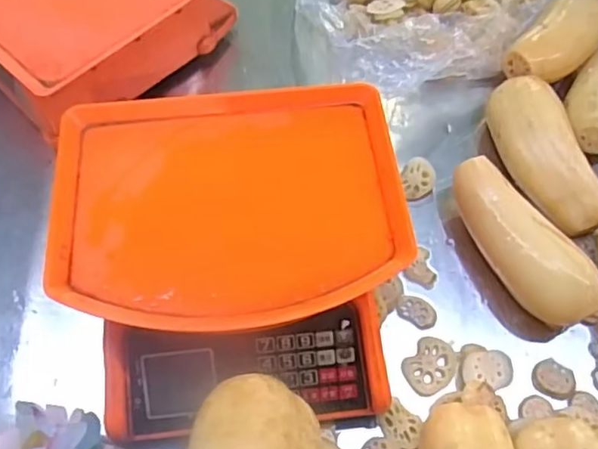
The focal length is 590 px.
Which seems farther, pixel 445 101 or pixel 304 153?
pixel 445 101

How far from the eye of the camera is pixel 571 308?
533 mm

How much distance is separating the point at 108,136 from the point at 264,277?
0.198 m

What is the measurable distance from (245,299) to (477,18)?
0.487 m

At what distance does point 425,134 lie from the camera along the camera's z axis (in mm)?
698

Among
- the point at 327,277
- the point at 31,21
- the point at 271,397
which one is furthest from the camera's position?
the point at 31,21

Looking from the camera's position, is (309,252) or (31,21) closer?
(309,252)

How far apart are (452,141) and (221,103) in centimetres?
28.5

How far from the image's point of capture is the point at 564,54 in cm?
66.6

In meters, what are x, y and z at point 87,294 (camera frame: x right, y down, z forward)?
(-0.162, 0.054, 0.451)

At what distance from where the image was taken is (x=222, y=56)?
29.70 inches

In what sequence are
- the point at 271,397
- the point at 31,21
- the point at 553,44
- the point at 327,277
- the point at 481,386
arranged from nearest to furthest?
the point at 271,397
the point at 327,277
the point at 481,386
the point at 31,21
the point at 553,44

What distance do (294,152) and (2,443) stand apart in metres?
0.351

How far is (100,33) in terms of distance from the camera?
59.9 centimetres

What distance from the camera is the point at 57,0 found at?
62.3 cm

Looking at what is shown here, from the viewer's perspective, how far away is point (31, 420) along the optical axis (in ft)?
1.623

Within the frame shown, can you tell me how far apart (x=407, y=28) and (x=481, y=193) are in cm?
22.7

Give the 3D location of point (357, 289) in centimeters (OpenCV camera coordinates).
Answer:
(4.6, 5.1, 46.3)

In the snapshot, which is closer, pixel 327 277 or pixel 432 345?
pixel 327 277

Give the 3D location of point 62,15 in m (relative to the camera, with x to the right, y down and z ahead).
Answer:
(-0.249, -0.220, 0.612)

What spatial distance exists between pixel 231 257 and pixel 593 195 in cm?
37.2

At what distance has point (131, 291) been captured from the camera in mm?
455

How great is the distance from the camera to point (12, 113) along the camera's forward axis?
69.5 cm
